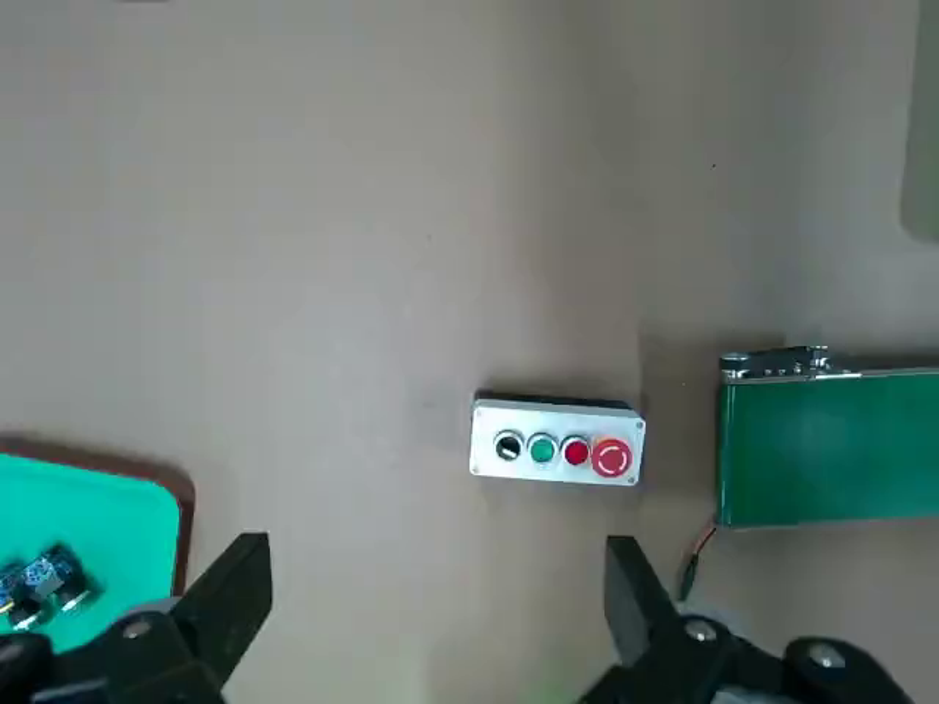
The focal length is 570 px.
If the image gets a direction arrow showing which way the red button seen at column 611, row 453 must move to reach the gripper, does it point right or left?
Left.
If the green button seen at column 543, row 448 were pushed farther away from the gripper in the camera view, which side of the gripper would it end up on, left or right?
Right.
